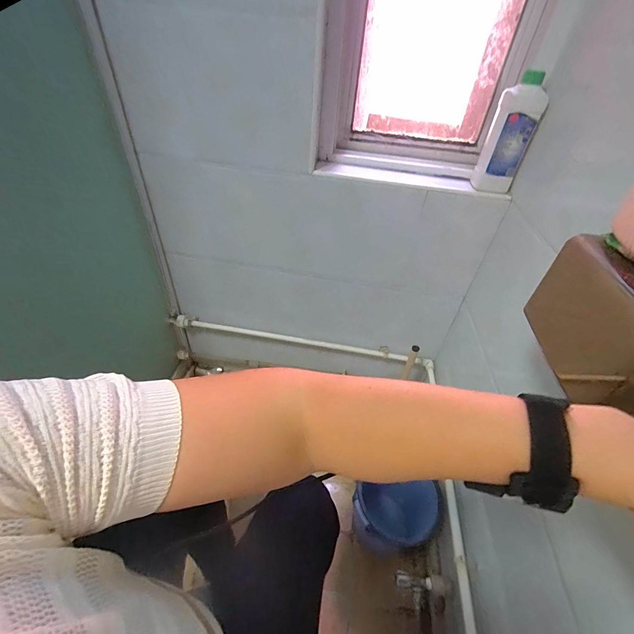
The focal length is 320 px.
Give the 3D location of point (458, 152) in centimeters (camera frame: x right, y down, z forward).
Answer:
(35.6, -41.4, 79.6)

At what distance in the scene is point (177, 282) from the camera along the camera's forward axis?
1.01 meters

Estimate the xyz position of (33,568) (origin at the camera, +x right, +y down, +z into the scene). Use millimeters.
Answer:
(-126, 112, 141)

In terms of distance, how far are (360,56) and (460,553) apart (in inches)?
41.91

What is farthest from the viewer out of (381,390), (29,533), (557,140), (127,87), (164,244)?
(164,244)

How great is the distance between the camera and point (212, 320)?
43.41 inches

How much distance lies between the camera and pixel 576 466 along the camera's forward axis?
0.18 meters

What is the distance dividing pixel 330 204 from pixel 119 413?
750 mm

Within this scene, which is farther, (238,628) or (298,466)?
(238,628)

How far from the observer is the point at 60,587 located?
14.6cm

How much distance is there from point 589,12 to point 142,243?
3.363ft

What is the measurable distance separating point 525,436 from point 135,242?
0.95 meters

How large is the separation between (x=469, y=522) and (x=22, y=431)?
0.89m

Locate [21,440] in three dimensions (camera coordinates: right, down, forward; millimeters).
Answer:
(-140, 58, 149)

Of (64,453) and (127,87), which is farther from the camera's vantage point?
(127,87)

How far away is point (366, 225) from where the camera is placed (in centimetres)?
86.7

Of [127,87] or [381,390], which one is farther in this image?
[127,87]

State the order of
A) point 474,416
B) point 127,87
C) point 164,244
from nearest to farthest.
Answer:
point 474,416, point 127,87, point 164,244

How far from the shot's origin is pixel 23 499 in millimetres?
146

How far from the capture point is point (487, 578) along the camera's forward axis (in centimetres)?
65.9

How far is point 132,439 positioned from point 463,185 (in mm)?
830

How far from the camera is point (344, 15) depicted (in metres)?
0.57

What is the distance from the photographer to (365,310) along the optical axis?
105.7cm
